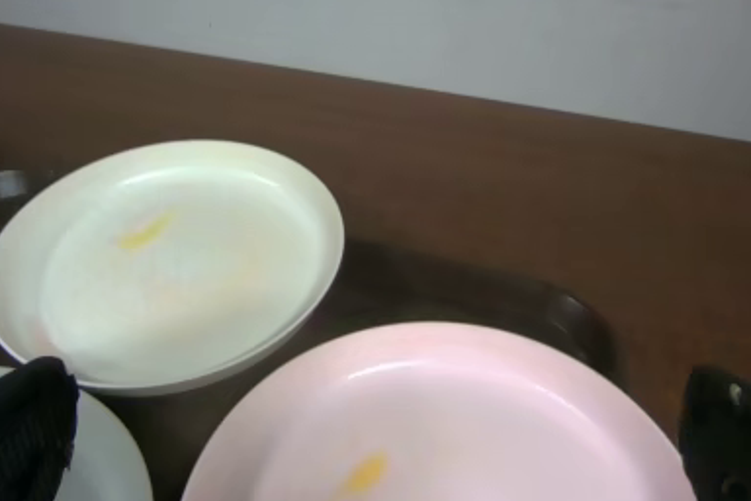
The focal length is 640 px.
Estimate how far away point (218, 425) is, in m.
0.281
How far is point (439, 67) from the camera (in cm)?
63.1
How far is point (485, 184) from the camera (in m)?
0.485
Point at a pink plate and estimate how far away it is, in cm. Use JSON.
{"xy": [429, 417], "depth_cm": 28.6}
